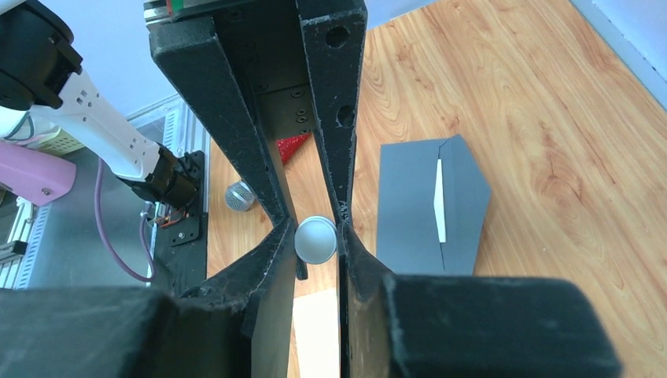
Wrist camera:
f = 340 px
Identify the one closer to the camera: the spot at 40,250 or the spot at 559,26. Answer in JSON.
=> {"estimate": "spot at 559,26"}
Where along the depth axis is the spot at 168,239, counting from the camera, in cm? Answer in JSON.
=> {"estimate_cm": 63.7}
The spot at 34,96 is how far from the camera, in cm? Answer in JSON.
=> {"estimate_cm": 33.6}
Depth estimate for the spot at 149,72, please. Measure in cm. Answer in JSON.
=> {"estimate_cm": 77.3}
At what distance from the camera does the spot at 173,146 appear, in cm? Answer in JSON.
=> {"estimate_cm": 75.4}
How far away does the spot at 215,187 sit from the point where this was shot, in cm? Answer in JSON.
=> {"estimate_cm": 65.7}
